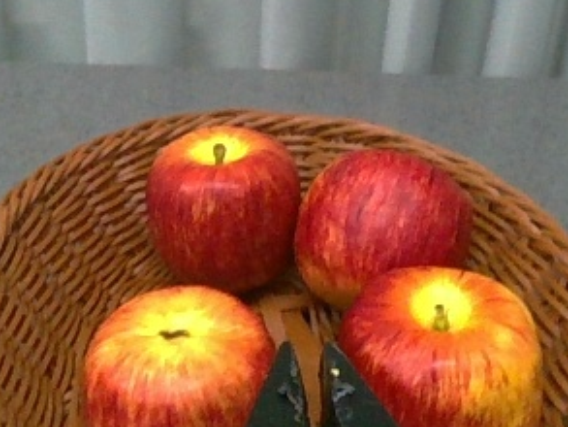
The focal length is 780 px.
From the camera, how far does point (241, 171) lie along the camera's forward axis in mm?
316

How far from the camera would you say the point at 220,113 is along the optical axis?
0.389 m

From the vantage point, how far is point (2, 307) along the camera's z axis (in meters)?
0.288

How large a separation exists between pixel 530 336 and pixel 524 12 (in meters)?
0.422

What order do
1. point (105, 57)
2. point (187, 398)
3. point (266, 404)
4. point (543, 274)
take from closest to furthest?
point (266, 404)
point (187, 398)
point (543, 274)
point (105, 57)

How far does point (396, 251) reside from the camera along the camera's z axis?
295 mm

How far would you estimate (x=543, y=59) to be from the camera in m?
0.637

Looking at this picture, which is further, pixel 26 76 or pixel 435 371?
pixel 26 76

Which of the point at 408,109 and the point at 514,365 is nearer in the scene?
the point at 514,365

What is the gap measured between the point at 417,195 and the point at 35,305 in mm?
158

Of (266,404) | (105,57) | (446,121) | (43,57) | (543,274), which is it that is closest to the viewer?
(266,404)

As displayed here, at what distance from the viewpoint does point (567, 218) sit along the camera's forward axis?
1.499ft

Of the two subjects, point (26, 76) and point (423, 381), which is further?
point (26, 76)

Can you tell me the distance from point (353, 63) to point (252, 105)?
12.9 cm

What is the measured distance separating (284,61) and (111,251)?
314 millimetres

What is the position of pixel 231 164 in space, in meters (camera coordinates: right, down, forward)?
(-0.022, -0.021, 0.320)

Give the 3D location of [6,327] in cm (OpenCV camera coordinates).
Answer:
(-10.5, 4.3, 28.6)

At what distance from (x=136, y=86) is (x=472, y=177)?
31.5 centimetres

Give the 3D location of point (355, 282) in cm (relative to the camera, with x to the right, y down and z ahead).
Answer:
(2.7, 2.6, 29.9)

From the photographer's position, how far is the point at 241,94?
22.89 inches

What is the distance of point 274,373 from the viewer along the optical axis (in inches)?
3.42

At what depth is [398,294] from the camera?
0.266 meters

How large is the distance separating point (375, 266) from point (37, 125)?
12.27 inches
